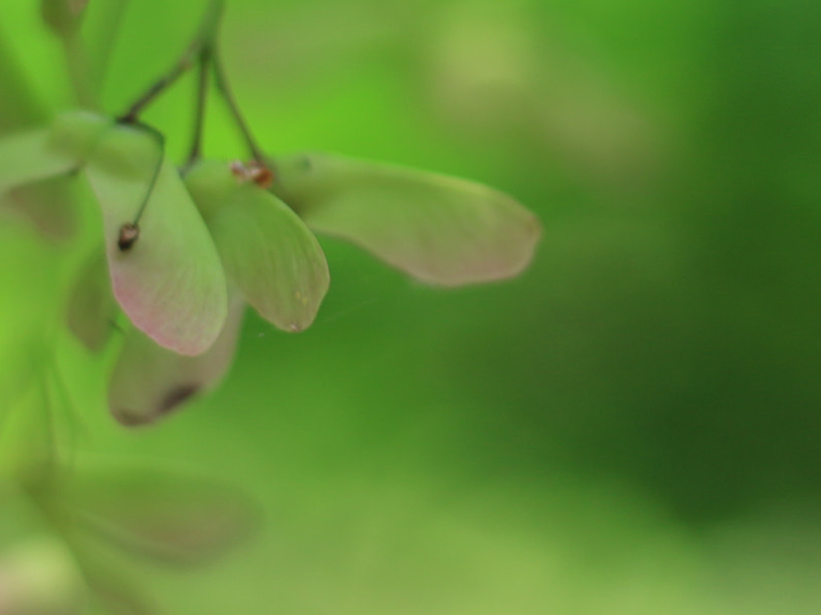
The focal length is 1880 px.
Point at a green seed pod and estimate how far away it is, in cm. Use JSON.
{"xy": [413, 217], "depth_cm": 11.8}
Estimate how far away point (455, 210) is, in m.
0.118
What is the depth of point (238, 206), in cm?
11.3
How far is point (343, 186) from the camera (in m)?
0.120
